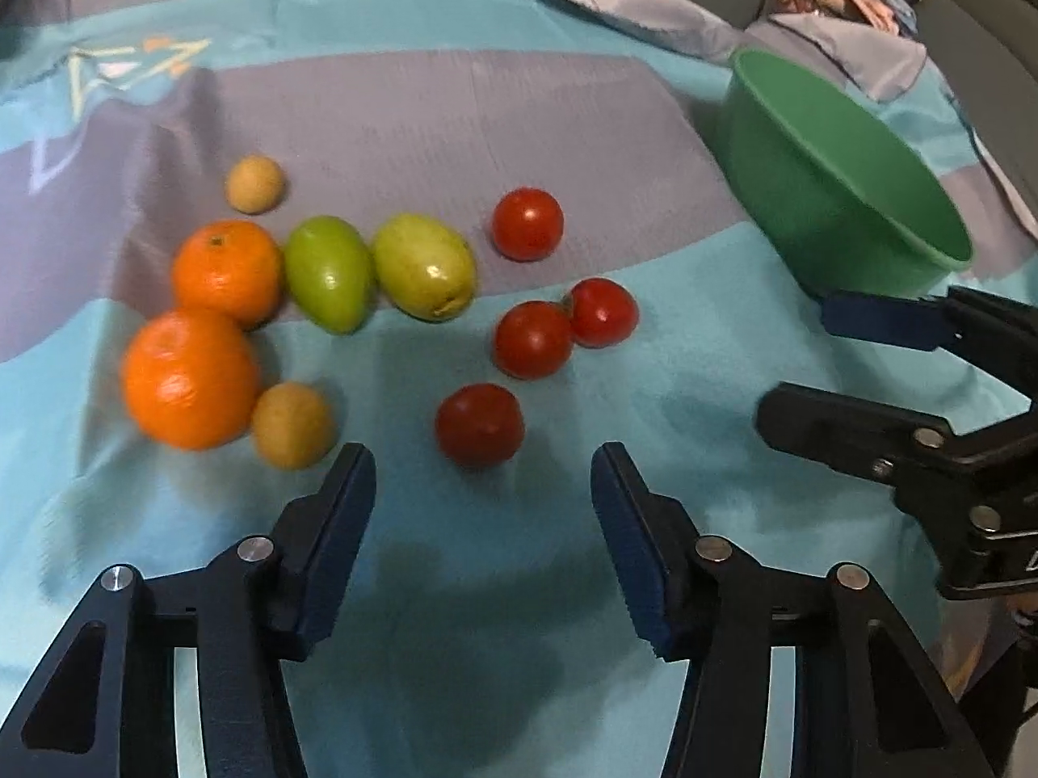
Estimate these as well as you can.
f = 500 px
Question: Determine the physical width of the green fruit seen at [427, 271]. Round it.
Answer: Approximately 0.04 m.

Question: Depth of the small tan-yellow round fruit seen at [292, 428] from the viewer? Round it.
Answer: Estimated at 0.14 m.

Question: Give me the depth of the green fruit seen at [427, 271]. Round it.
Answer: The camera is 0.17 m from the green fruit seen at [427, 271].

